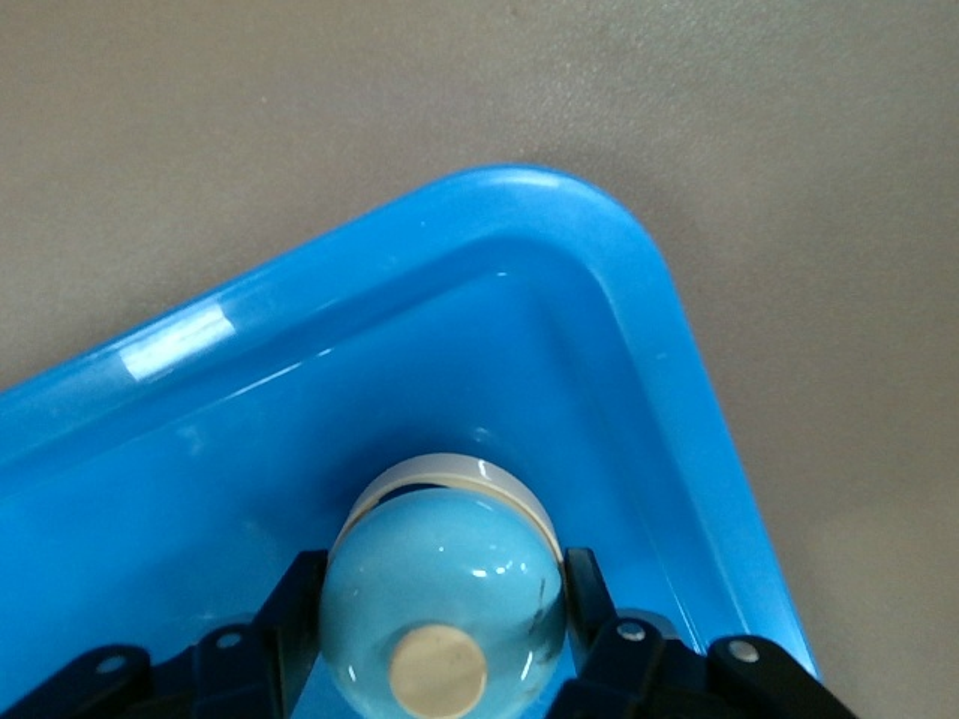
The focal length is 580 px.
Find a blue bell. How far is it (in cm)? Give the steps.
Pixel: (441, 598)
Endpoints: (324, 586), (565, 586)
Size in the image = 565 - 324 = 241 px
Actual size ≈ 5.4 cm
Distance = focal length · actual size / size in the image = 580 · 5.4 / 241 = 13.0 cm
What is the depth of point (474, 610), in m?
0.12
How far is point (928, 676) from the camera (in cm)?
18.6
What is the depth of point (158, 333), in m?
0.12
